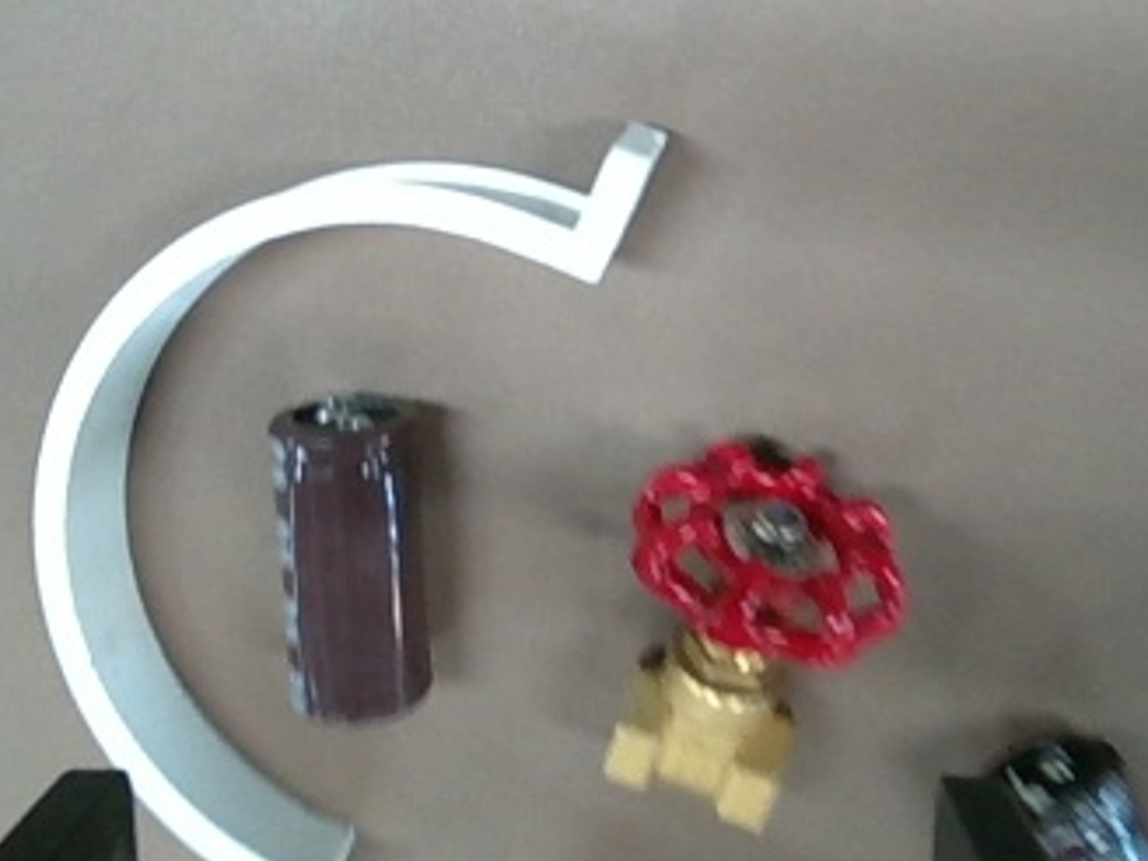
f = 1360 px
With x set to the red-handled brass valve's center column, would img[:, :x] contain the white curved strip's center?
yes
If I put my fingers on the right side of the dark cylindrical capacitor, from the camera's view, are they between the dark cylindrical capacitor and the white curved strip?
no
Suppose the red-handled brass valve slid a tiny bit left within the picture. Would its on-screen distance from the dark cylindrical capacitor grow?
no
